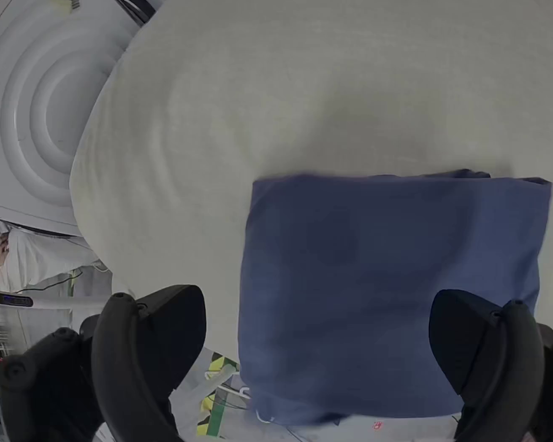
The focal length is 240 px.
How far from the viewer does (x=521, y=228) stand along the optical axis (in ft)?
0.412

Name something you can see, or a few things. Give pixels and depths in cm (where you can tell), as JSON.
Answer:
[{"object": "bed", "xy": [353, 56], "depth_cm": 19.1}, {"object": "washing machines", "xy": [32, 105]}, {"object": "shirt", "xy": [394, 296], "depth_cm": 16.5}]

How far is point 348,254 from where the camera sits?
177 mm

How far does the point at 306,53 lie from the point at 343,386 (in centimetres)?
32.2

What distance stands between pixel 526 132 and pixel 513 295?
0.508ft

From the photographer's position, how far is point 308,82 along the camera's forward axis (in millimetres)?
206

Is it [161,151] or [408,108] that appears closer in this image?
[408,108]

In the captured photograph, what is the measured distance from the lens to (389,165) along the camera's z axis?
176 mm

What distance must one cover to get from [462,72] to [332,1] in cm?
18.6

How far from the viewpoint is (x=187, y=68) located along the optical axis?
0.270 metres

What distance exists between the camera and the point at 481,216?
0.461ft

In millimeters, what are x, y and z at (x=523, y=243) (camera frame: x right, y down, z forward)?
(201, 30, 125)

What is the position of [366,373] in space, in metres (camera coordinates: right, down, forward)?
(0.067, 0.131, 0.166)

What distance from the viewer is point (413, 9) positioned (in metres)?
0.169

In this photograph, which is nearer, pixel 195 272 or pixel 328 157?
pixel 328 157

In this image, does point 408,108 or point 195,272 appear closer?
point 408,108

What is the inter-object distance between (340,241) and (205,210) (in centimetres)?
13.5

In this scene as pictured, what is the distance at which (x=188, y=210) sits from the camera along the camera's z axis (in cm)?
24.5
